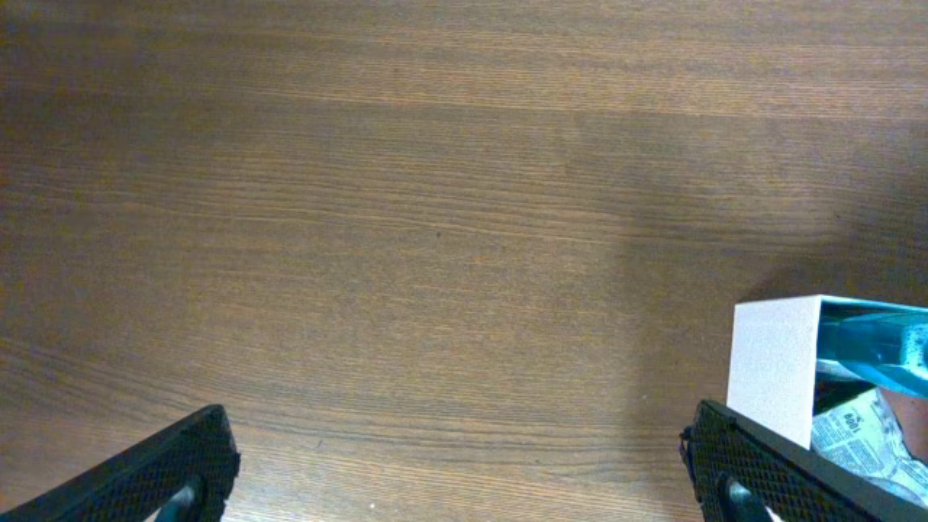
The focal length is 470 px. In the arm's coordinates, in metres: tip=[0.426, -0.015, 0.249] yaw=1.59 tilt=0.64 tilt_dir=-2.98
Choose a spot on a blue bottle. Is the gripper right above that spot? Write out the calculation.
Blue bottle: pixel (872, 341)
Going straight down, the gripper lands at: (499, 368)
Error right in the picture ≈ 0.181 m
Error up in the picture ≈ 0.020 m
Picture right, in the arm's axes = (cos(yaw), sin(yaw)) = (cos(1.59), sin(1.59)) = (-0.019, 1.000)
Picture up, in the arm's axes = (-sin(yaw), cos(yaw)) = (-1.000, -0.019)
Move = error right × picture right + error up × picture up = 0.181 × (-0.019, 1.000) + 0.020 × (-1.000, -0.019) = (-0.023, 0.181) m
Goal = tip + move = (0.426, -0.015) + (-0.023, 0.181) = (0.403, 0.166) m
Distance to move = √((-0.023)² + 0.181²) = 0.182 m
Lined up (within 0.02 m)? 0.182 ≥ 0.02, so no
